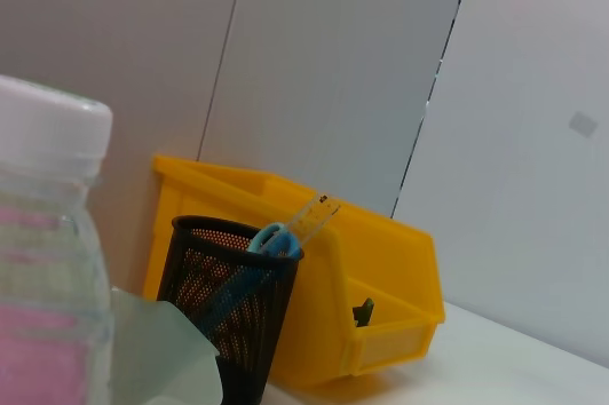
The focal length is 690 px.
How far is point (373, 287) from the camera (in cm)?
59.5
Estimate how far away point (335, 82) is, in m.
0.717
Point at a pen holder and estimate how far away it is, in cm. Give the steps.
Pixel: (230, 285)
Opposite edges: (175, 305), (278, 335)
Apparent span = sqrt((278 - 175)^2 + (335 - 305)^2) = 107 px
True span ≈ 6.5 cm
Depth = focal length * true span / apparent span = 690 * 6.5 / 107 = 41.9 cm
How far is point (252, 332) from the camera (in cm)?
42.1
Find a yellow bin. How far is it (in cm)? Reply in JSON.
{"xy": [364, 254], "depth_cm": 59.9}
